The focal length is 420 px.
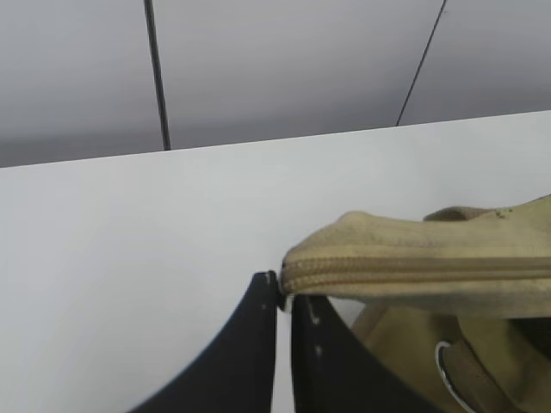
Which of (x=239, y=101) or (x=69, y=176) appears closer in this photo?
(x=69, y=176)

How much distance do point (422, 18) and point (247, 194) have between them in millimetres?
328

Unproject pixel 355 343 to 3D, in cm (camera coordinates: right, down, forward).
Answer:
(1.5, 2.9, 8.3)

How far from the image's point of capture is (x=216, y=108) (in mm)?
562

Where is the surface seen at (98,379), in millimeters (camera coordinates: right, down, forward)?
(-126, 133, 304)

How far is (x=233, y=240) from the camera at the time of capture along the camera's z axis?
1.288ft

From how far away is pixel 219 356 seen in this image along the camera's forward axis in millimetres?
77

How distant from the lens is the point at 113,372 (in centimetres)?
30.8

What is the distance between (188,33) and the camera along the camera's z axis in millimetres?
475

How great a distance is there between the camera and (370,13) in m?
0.518

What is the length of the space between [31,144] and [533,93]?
750 millimetres

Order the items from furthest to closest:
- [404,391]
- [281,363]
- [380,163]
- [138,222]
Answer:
1. [380,163]
2. [138,222]
3. [281,363]
4. [404,391]

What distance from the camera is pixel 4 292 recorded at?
34.0 centimetres

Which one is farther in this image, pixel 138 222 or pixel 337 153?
pixel 337 153

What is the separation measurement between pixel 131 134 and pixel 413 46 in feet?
1.282

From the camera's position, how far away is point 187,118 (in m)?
0.560

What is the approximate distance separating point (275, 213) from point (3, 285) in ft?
0.779

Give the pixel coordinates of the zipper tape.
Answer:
[413, 269]
